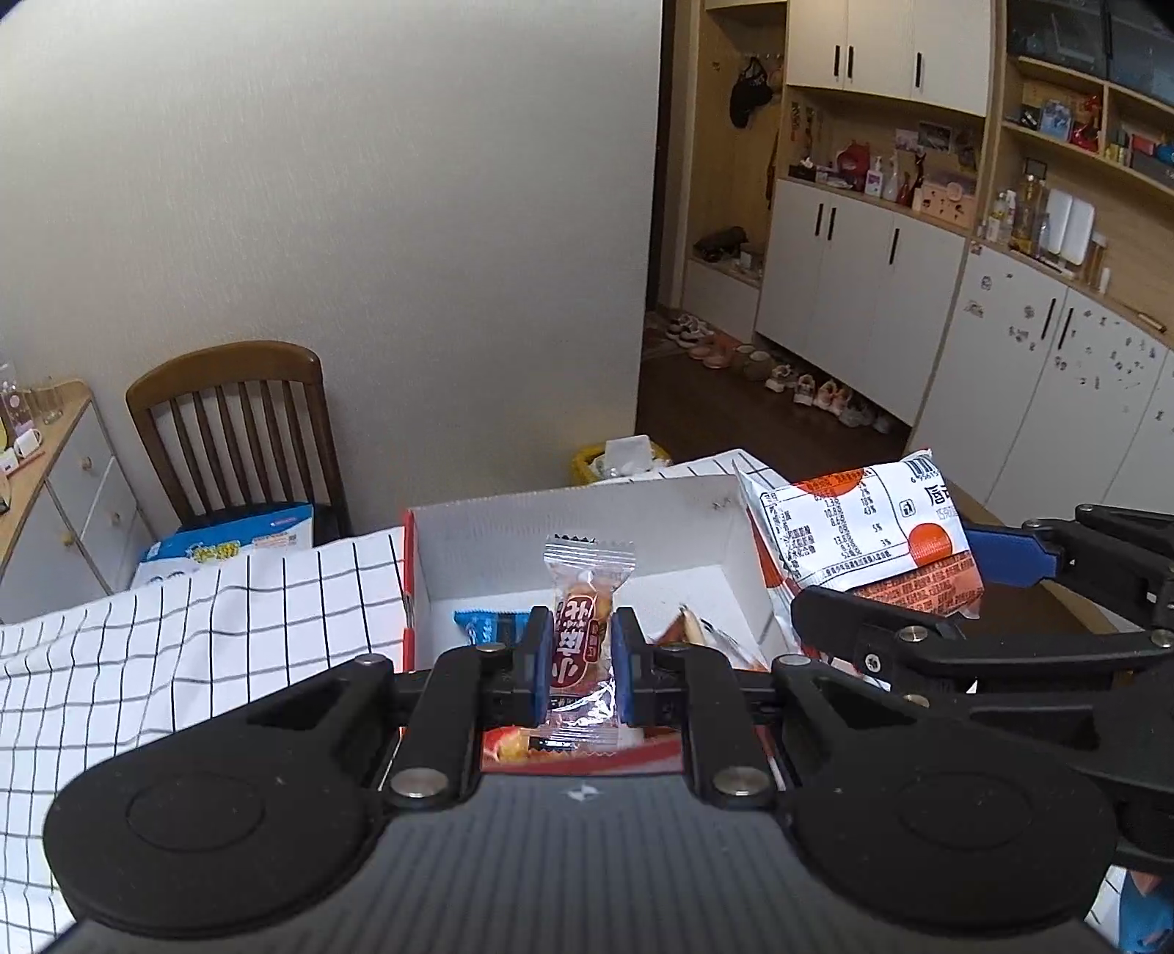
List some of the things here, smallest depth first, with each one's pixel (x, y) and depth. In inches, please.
blue snack package: [480, 627], 15.5 in
white cardboard box: [692, 539], 18.7 in
brown wooden chair: [232, 431], 37.3 in
white cabinet: [1002, 327], 53.6 in
yellow basket: [582, 471], 54.3 in
white cabinet: [914, 293], 65.0 in
white cabinet: [856, 249], 71.8 in
white cabinet: [801, 211], 78.7 in
shoe: [805, 390], 89.8 in
shoe: [783, 377], 92.7 in

